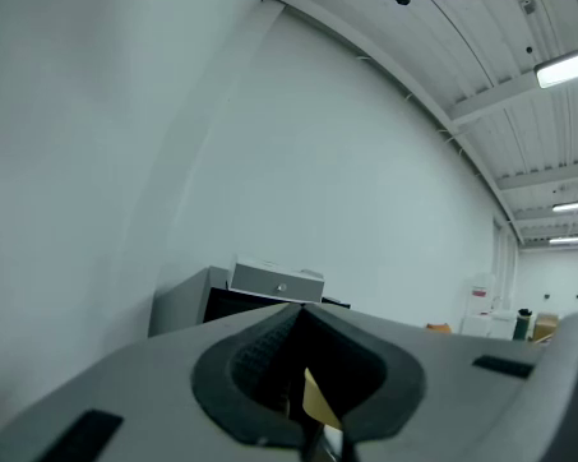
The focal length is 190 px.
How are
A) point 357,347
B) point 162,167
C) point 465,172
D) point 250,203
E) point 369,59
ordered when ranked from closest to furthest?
point 357,347, point 162,167, point 250,203, point 369,59, point 465,172

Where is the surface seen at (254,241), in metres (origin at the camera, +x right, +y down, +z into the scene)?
(-0.137, 0.044, 0.763)

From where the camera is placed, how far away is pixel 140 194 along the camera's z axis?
1.811ft

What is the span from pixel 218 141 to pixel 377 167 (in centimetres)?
87.2

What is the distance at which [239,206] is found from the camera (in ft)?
2.40

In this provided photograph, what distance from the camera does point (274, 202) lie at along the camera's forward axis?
79.3 cm

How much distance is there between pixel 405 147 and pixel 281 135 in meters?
0.94

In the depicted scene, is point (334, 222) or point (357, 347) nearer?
point (357, 347)

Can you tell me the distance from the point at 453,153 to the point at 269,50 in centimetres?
192.1

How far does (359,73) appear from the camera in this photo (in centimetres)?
98.2

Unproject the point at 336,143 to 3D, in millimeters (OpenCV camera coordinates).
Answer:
(244, -450, 911)

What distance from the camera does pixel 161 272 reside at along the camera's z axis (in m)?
0.62

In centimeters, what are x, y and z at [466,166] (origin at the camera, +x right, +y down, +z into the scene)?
(199.3, -67.0, 160.2)

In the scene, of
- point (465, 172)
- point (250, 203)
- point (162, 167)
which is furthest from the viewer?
point (465, 172)

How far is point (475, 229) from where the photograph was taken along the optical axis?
1.67 metres

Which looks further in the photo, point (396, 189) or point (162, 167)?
point (396, 189)

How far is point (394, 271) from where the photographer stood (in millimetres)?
1091

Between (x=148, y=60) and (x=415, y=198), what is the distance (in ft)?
5.11

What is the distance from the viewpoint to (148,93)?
422 millimetres

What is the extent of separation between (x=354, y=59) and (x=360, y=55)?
87 millimetres

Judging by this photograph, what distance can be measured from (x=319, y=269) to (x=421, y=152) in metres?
1.22

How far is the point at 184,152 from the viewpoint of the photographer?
0.61 m
